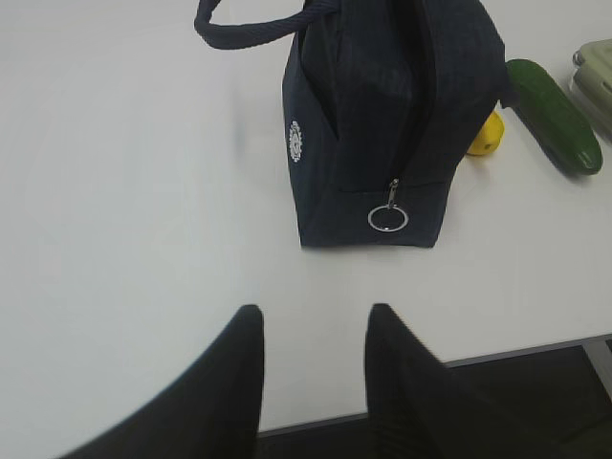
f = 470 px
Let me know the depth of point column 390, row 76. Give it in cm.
About 29.7 centimeters
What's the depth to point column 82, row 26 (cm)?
About 59.0 centimeters
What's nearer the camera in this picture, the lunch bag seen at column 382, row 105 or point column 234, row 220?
The lunch bag seen at column 382, row 105
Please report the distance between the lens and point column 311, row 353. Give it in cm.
About 36.6 centimeters
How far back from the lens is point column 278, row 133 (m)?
About 0.503 meters
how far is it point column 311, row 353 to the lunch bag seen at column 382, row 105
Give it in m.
About 0.194 meters
